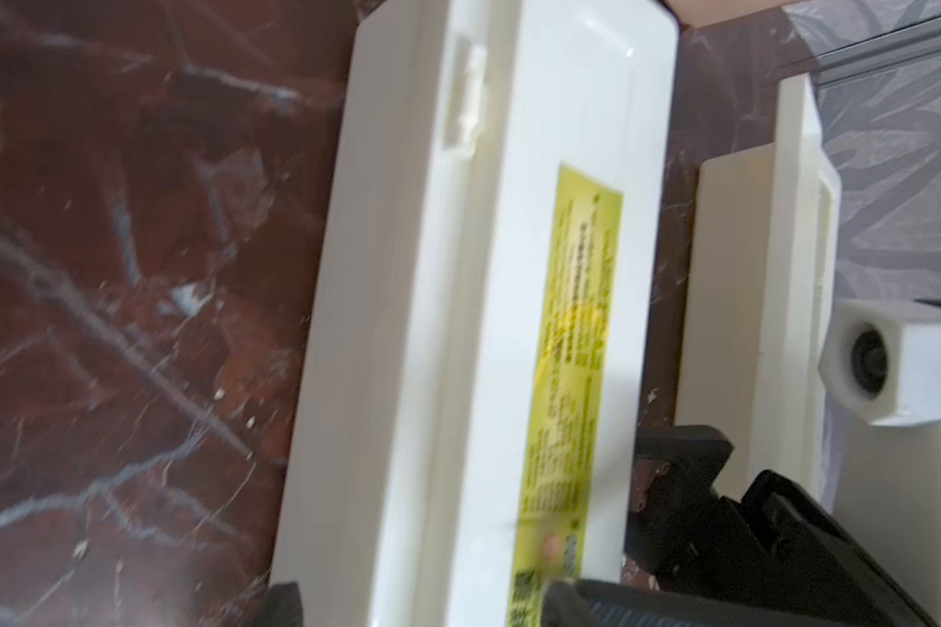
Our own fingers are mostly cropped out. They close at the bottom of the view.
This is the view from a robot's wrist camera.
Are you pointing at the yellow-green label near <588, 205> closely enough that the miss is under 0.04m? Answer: No.
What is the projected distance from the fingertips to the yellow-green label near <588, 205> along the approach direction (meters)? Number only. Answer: 0.097
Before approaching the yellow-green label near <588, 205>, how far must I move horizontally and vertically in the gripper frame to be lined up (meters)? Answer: right 0.054, then up 0.047
